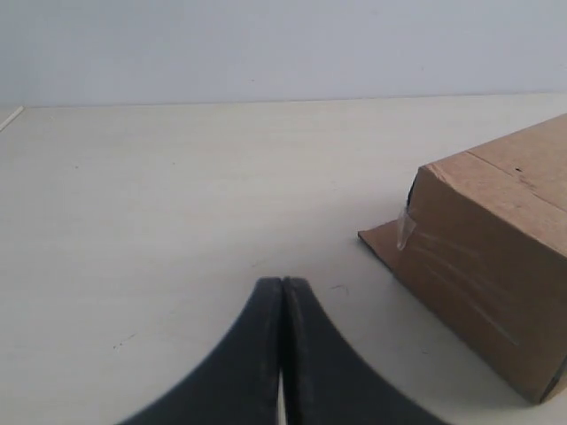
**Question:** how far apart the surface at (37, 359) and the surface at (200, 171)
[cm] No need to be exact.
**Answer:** 25

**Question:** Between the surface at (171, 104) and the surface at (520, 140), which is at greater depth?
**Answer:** surface at (171, 104)

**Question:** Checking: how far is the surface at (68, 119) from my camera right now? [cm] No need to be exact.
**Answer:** 62

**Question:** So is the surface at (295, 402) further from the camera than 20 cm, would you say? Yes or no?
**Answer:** no

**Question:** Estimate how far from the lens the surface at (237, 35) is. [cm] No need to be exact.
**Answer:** 60

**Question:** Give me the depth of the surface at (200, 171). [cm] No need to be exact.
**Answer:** 50

